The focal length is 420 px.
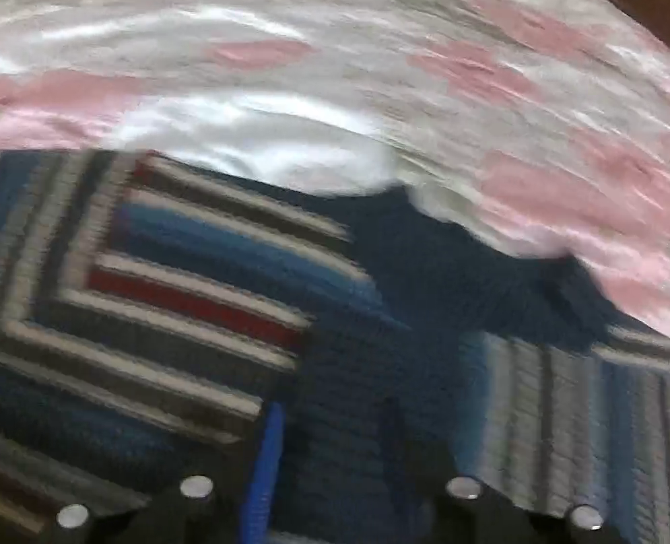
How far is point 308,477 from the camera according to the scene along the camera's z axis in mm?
138

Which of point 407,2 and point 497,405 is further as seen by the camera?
point 407,2

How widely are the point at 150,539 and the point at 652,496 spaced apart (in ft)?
0.817

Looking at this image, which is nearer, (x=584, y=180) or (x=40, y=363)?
(x=40, y=363)

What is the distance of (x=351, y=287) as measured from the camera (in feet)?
0.635

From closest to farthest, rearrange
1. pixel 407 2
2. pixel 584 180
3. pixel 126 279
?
pixel 126 279 → pixel 584 180 → pixel 407 2

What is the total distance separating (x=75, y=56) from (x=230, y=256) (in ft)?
0.819

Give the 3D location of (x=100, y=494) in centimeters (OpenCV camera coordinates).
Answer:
(-8.2, 7.5, 11.1)

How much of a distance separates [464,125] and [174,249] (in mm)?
259

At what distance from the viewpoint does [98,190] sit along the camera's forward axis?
0.185m

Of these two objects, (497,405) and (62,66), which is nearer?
(497,405)

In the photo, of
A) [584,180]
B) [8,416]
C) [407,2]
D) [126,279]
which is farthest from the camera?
[407,2]

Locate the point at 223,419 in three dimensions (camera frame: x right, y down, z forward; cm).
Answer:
(-4.2, 5.4, 14.2)

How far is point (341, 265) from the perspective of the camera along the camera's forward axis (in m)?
0.199

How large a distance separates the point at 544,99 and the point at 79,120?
468 mm

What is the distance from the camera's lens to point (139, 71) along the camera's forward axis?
0.257m

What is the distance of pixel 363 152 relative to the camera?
257 mm

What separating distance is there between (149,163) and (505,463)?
23.2 centimetres

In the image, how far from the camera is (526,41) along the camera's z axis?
52.3cm

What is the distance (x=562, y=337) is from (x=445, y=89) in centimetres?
25.8

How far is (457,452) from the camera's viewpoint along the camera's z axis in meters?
0.156

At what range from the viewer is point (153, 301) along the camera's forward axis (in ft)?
0.530

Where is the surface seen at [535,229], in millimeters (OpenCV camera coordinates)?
(139, -32, 262)
